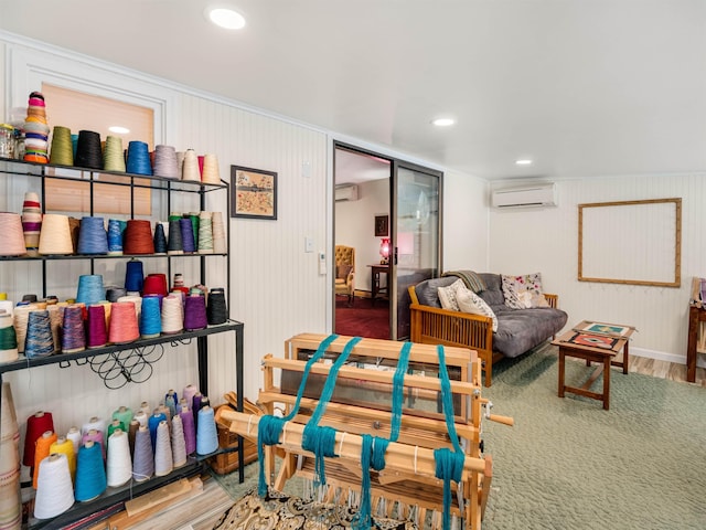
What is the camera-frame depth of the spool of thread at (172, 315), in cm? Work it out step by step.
Opposite edges: (172, 292), (172, 334)
True size across the view ≈ 19.4 cm
Size in pixels = 334 - 292 = 42 px
Focal length ≈ 370 px
Distance from the camera = focal length * true size / size in pixels = 370 * 19.4 / 42 = 170.9 cm
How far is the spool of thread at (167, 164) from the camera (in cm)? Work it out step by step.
Opposite edges: (166, 145), (166, 178)
True size across the view ≈ 16.2 cm
Size in pixels = 178 - 145 = 33 px
Distance from the camera = focal length * true size / size in pixels = 370 * 16.2 / 33 = 181.6 cm
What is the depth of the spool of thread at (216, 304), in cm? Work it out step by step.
Opposite edges: (214, 287), (218, 324)
True size across the view ≈ 19.2 cm
Size in pixels = sqrt((218 - 214)^2 + (324 - 287)^2) = 37 px
Distance from the camera = focal length * true size / size in pixels = 370 * 19.2 / 37 = 192.0 cm
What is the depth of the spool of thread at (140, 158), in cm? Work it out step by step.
Opposite edges: (139, 140), (139, 174)
True size across the view ≈ 15.9 cm
Size in pixels = 174 - 140 = 34 px
Distance from the camera = focal length * true size / size in pixels = 370 * 15.9 / 34 = 173.0 cm
